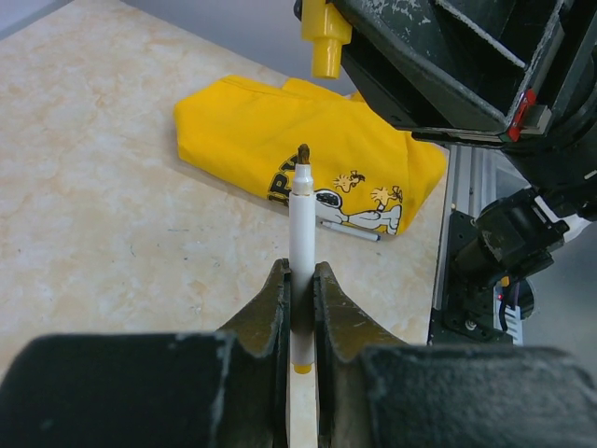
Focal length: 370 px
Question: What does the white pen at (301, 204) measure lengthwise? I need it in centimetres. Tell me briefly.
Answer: About 8.2 centimetres, I think.

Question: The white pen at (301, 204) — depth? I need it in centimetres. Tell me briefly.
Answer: Close to 11.8 centimetres.

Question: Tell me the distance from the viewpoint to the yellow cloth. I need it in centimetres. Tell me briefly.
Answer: 48.6 centimetres or so.

